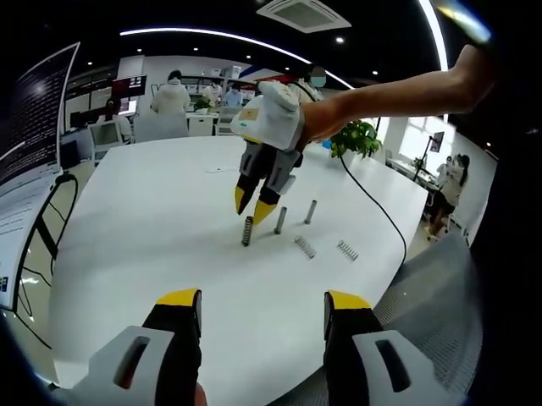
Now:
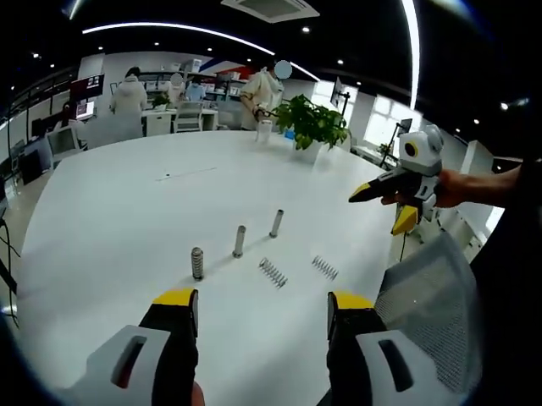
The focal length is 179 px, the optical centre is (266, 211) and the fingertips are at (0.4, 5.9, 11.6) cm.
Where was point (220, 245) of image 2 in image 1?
[263, 223]
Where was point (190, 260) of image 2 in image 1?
[242, 226]
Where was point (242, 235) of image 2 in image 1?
[284, 215]
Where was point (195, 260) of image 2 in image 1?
[247, 226]
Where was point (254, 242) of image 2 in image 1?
[291, 225]
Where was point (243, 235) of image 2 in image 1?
[284, 215]
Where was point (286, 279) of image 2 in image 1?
[315, 252]
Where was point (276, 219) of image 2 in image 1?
[310, 208]
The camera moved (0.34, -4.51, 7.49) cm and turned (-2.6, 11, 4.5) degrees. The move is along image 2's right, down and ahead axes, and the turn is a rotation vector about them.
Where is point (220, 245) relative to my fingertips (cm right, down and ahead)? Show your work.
Match in image 1: (263, 223)
Lens distortion: small
Corrected for the turn = (263, 223) rotated by (2.6, -11, -4.5) degrees = (229, 217)
Parallax in y = 217 − 245 = -28 px
Pixels from centre = 217 − 211 = 6 px
Depth = (focal length × move down − pixels from centre × move ahead) ÷ parallax = (179 × (-4.51) − 6 × 7.49) ÷ (-28) = (-807.29 − 44.94) ÷ (-28) = -852.23 ÷ (-28) = 30.4 cm
Right of the camera ≈ -8.1 cm
Down from the camera ≈ 6.1 cm
Offset = (right, down, depth) − fingertips = (-8.1, 6.1, 30.4) − (0.4, 5.9, 11.6) = (-8.5, 0.2, 18.8) cm
Between the fingers? no
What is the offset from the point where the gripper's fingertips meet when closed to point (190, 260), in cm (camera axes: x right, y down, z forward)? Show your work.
Match in image 1: (242, 226)
Lens distortion: too large to triangulate
Depth by eye ≈ 25.3 cm
Right of the camera ≈ -11.9 cm
Down from the camera ≈ 7.6 cm
Offset = (right, down, depth) − fingertips = (-11.9, 7.6, 25.3) − (0.4, 5.9, 11.6) = (-12.3, 1.7, 13.7) cm
Between the fingers? no
